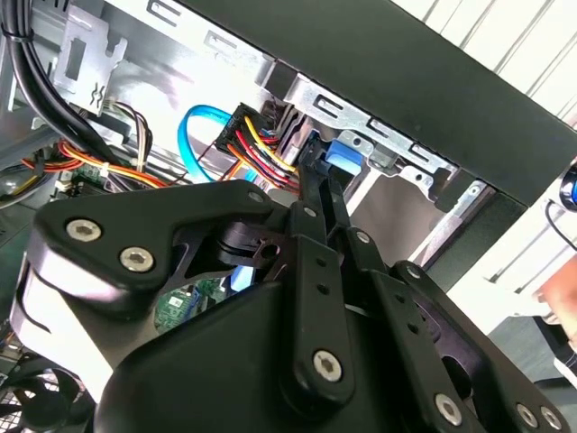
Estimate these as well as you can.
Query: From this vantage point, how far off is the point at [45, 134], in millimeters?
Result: 258 millimeters.
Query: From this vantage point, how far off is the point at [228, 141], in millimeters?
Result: 170 millimeters.
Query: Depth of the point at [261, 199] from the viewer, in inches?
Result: 4.6 inches.
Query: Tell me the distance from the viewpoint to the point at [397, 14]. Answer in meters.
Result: 0.123 meters.
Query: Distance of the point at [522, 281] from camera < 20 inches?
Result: Yes.
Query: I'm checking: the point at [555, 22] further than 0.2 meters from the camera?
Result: Yes.
